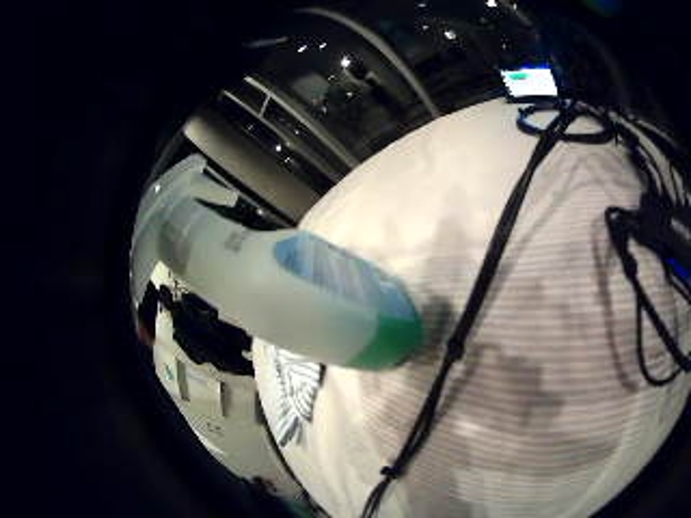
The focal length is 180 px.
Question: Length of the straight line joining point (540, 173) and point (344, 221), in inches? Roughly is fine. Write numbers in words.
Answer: fourteen inches

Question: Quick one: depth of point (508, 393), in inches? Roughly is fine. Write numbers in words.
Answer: three inches

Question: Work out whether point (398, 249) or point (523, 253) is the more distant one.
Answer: point (398, 249)

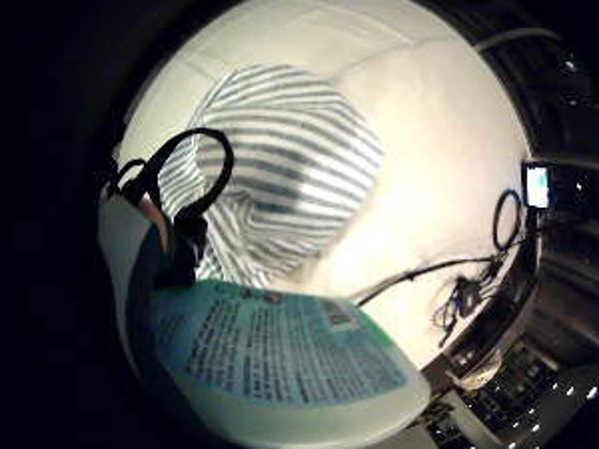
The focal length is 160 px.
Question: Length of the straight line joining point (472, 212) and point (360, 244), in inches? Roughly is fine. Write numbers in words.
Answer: eight inches

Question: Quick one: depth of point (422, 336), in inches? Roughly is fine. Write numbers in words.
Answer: nine inches

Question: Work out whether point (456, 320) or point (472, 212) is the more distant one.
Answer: point (456, 320)

